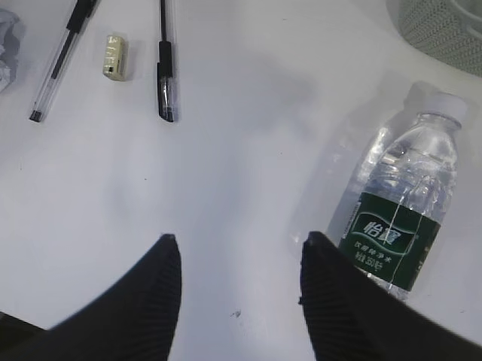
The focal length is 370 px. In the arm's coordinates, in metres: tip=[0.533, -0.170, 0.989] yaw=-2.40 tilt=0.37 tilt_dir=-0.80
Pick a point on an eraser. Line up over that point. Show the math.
Eraser: pixel (115, 56)
Going straight down, the gripper lands at: (237, 182)
Error right in the picture ≈ -0.097 m
Error up in the picture ≈ 0.103 m
Picture right, in the arm's axes = (cos(yaw), sin(yaw)) = (cos(-2.40), sin(-2.40)) = (-0.737, -0.675)
Picture up, in the arm's axes = (-sin(yaw), cos(yaw)) = (0.675, -0.737)
Move = error right * picture right + error up * picture up = -0.097 * (-0.737, -0.675) + 0.103 * (0.675, -0.737) = (0.141, -0.010) m
Goal = tip + move = (0.533, -0.170) + (0.141, -0.010) = (0.674, -0.180) m
Distance to move = sqrt(0.141^2 + (-0.010)^2) = 0.141 m
Lined up already (within 0.02 m)? 0.141 >= 0.02, so no
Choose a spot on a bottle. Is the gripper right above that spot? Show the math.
Bottle: pixel (399, 218)
Going straight down, the gripper lands at: (237, 182)
Error right in the picture ≈ 0.114 m
Error up in the picture ≈ -0.022 m
Picture right, in the arm's axes = (cos(yaw), sin(yaw)) = (cos(-2.40), sin(-2.40)) = (-0.737, -0.675)
Picture up, in the arm's axes = (-sin(yaw), cos(yaw)) = (0.675, -0.737)
Move = error right * picture right + error up * picture up = 0.114 * (-0.737, -0.675) + (-0.022) * (0.675, -0.737) = (-0.099, -0.061) m
Goal = tip + move = (0.533, -0.170) + (-0.099, -0.061) = (0.434, -0.231) m
Distance to move = sqrt((-0.099)^2 + (-0.061)^2) = 0.116 m
Lined up (within 0.02 m)? 0.116 >= 0.02, so no
